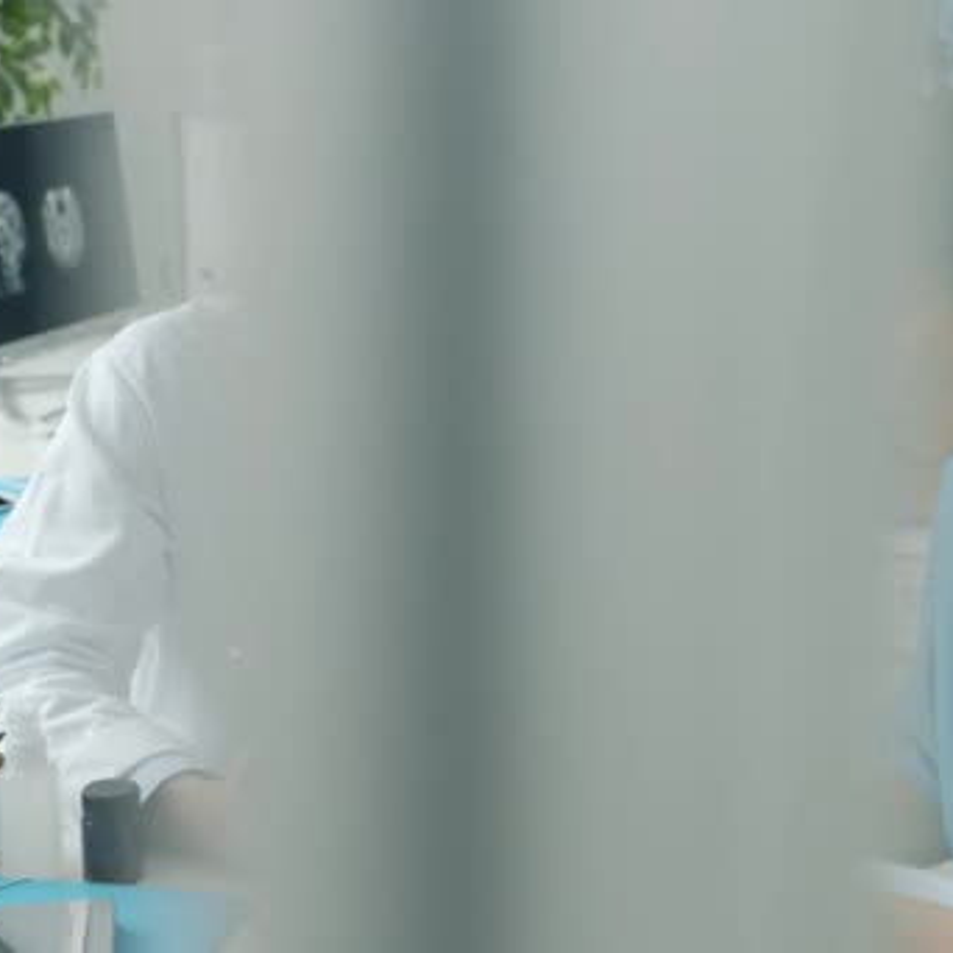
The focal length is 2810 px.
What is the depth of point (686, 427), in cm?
94.5
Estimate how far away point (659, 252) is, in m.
0.942
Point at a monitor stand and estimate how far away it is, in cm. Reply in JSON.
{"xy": [15, 391], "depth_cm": 408.4}
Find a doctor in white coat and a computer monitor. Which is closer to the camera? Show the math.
Doctor in white coat: at (118, 580), depth ≈ 243.4 cm
Computer monitor: at (15, 238), depth ≈ 366.1 cm
Depths: 243.4 < 366.1
Closer: doctor in white coat
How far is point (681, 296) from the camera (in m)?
0.942
